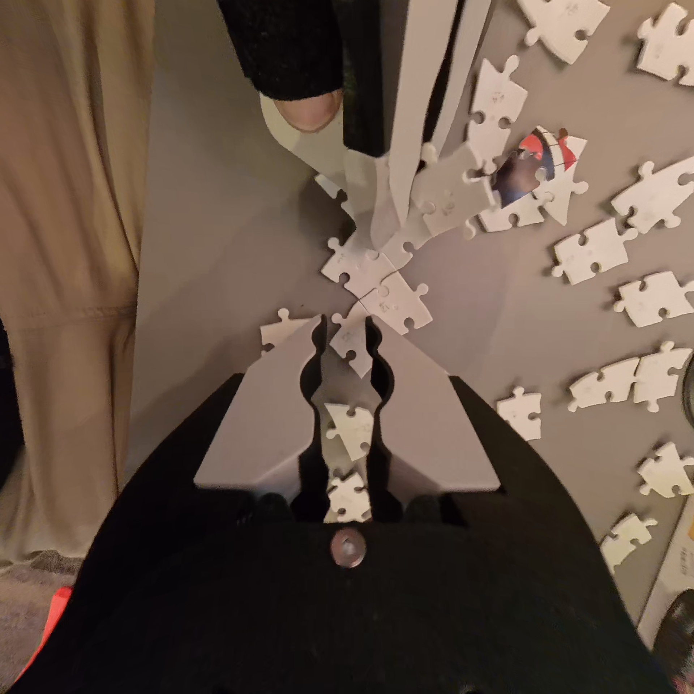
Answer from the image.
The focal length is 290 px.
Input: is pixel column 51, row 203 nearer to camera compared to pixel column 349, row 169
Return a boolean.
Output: False
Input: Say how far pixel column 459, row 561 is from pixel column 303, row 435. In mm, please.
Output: 42
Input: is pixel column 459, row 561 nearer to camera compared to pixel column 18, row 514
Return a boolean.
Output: True
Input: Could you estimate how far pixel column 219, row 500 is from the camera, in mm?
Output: 60
